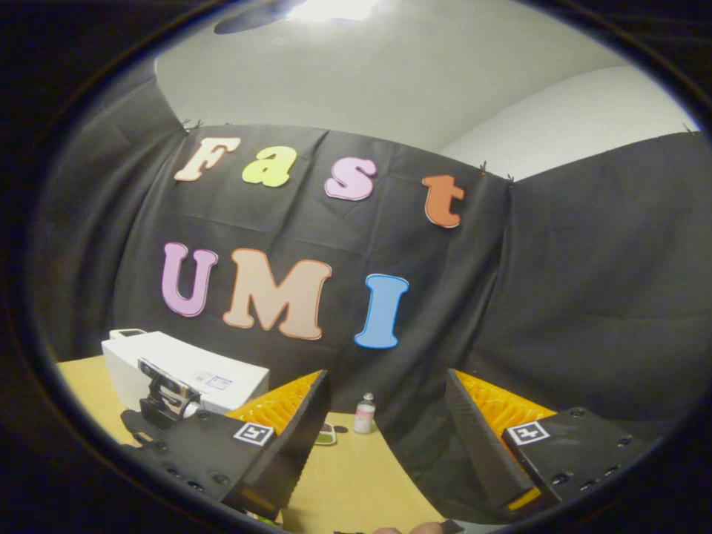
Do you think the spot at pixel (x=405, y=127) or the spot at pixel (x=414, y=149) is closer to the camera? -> From the camera's viewpoint, the closer of the spot at pixel (x=405, y=127) and the spot at pixel (x=414, y=149) is the spot at pixel (x=414, y=149).
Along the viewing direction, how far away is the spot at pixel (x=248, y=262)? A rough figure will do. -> The z-distance from the camera to the spot at pixel (x=248, y=262) is 80 cm.
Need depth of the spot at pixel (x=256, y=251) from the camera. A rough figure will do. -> Measured from the camera, the spot at pixel (x=256, y=251) is 81 cm away.
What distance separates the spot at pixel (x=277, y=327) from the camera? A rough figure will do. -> In camera coordinates, the spot at pixel (x=277, y=327) has a depth of 79 cm.
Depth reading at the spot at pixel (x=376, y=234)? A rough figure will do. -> Looking through the camera, the spot at pixel (x=376, y=234) is about 88 cm away.
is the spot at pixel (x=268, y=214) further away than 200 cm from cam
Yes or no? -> No.
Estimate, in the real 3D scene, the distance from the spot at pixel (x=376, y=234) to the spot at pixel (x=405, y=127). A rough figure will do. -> Measured point to point, the spot at pixel (x=376, y=234) and the spot at pixel (x=405, y=127) are 145 cm apart.
